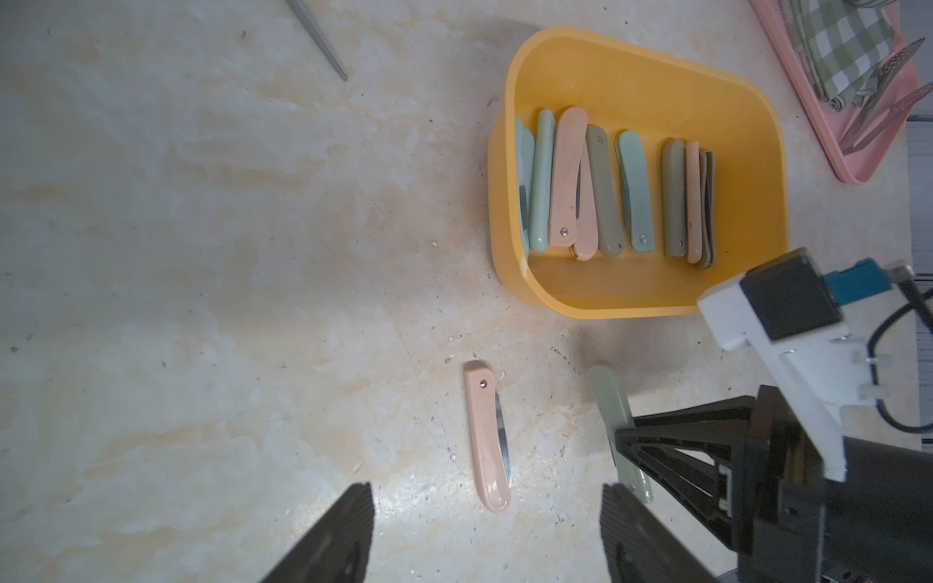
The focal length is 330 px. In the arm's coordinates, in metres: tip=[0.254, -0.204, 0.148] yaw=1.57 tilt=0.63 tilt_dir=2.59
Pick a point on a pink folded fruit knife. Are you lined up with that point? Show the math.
Pink folded fruit knife: at (486, 438)
Spot straight below the gripper: (400, 389)
Gap right in the picture ≈ 0.059 m
Gap up in the picture ≈ -0.035 m
Picture right, in the arm's axes = (cos(yaw), sin(yaw)) = (cos(1.57), sin(1.57)) = (0.001, 1.000)
Picture up, in the arm's axes = (-sin(yaw), cos(yaw)) = (-1.000, 0.001)
Move = gap right × picture right + gap up × picture up = 0.059 × (0.001, 1.000) + (-0.035) × (-1.000, 0.001) = (0.035, 0.059) m
Target = tip + move = (0.254, -0.204) + (0.035, 0.059) = (0.289, -0.145) m
Length of the move = √(0.035² + 0.059²) = 0.069 m
Lined up (within 0.02 m)? 0.069 ≥ 0.02, so no
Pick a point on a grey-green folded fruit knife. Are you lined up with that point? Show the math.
Grey-green folded fruit knife: at (608, 399)
Spot straight below the gripper: (400, 389)
Gap right in the picture ≈ 0.144 m
Gap up in the picture ≈ -0.010 m
Picture right, in the arm's axes = (cos(yaw), sin(yaw)) = (cos(1.57), sin(1.57)) = (0.001, 1.000)
Picture up, in the arm's axes = (-sin(yaw), cos(yaw)) = (-1.000, 0.001)
Move = gap right × picture right + gap up × picture up = 0.144 × (0.001, 1.000) + (-0.010) × (-1.000, 0.001) = (0.010, 0.144) m
Target = tip + move = (0.254, -0.204) + (0.010, 0.144) = (0.264, -0.060) m
Length of the move = √(0.010² + 0.144²) = 0.144 m
Lined up (within 0.02 m)? 0.144 ≥ 0.02, so no
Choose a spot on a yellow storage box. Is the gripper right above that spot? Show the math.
Yellow storage box: at (509, 101)
Spot straight below the gripper: (400, 389)
Gap right in the picture ≈ 0.049 m
Gap up in the picture ≈ 0.161 m
Picture right, in the arm's axes = (cos(yaw), sin(yaw)) = (cos(1.57), sin(1.57)) = (0.001, 1.000)
Picture up, in the arm's axes = (-sin(yaw), cos(yaw)) = (-1.000, 0.001)
Move = gap right × picture right + gap up × picture up = 0.049 × (0.001, 1.000) + 0.161 × (-1.000, 0.001) = (-0.161, 0.049) m
Target = tip + move = (0.254, -0.204) + (-0.161, 0.049) = (0.093, -0.155) m
Length of the move = √((-0.161)² + 0.049²) = 0.168 m
Lined up (within 0.02 m)? 0.168 ≥ 0.02, so no
